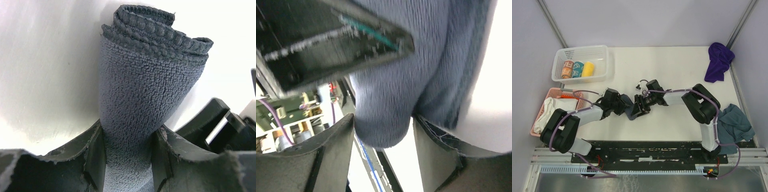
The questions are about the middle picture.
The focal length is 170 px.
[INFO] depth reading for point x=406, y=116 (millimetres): 125
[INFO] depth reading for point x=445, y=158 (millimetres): 70
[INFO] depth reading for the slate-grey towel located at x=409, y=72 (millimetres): 104
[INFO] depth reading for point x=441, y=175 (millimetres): 74
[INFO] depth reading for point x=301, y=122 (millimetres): 2810
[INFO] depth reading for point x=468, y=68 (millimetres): 98
